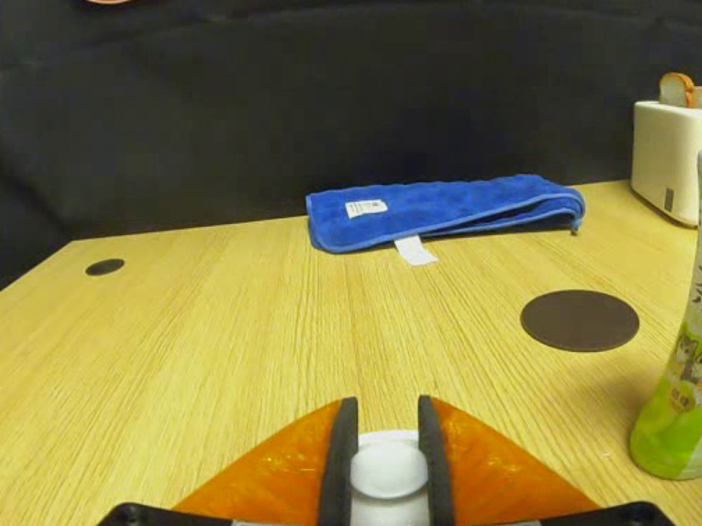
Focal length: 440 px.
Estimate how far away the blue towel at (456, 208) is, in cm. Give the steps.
Physical size: about 36.0 cm
Endpoints: (308, 223), (581, 197)
Apparent size = sqrt((581 - 308)^2 + (223 - 197)^2) = 274 px
Depth = focal length * physical size / apparent size = 440 * 36.0 / 274 = 57.8 cm
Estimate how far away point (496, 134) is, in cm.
62.1
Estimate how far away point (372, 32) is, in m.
0.55
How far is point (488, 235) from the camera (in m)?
0.55
